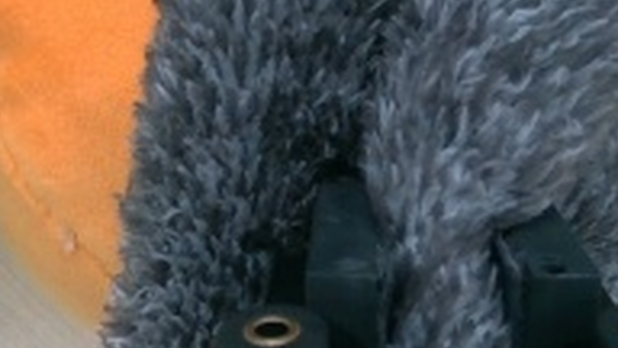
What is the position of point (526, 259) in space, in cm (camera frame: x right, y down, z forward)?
(2.5, 1.0, 7.7)

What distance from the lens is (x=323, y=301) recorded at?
0.077 meters

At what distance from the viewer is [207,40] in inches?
3.36

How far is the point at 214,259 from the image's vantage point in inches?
3.69

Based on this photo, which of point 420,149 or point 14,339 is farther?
point 14,339

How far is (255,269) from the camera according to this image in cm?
9.6

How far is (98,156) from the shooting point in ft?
0.374

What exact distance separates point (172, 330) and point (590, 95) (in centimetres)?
6.3

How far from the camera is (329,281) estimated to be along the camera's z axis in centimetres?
7.7

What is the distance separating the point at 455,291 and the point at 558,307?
0.038ft

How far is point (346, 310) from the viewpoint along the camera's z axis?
0.254 ft

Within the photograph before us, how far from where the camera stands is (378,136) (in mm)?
87

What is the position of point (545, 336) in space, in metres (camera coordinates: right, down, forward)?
(0.026, 0.018, 0.075)

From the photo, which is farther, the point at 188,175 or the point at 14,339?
the point at 14,339

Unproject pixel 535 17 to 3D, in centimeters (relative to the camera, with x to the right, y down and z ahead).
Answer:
(2.6, -1.8, 7.9)

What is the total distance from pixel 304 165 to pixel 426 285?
0.024 metres

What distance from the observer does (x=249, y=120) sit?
8.8 cm

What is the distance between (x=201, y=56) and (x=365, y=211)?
0.028m

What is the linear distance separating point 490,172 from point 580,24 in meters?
0.020
